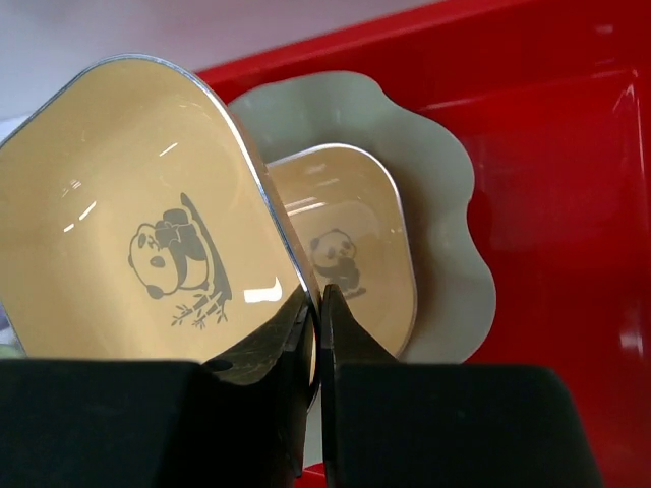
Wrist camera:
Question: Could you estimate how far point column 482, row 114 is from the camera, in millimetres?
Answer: The z-distance from the camera to point column 482, row 114 is 252 mm.

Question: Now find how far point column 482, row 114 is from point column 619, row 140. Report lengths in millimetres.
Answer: Point column 619, row 140 and point column 482, row 114 are 76 mm apart.

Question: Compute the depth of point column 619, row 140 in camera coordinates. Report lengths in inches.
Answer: The range from the camera to point column 619, row 140 is 8.6 in.

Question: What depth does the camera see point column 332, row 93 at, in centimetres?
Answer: The range from the camera to point column 332, row 93 is 22.5 cm.

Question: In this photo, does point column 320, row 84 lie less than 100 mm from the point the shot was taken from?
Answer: No.

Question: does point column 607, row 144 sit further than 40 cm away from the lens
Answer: No.

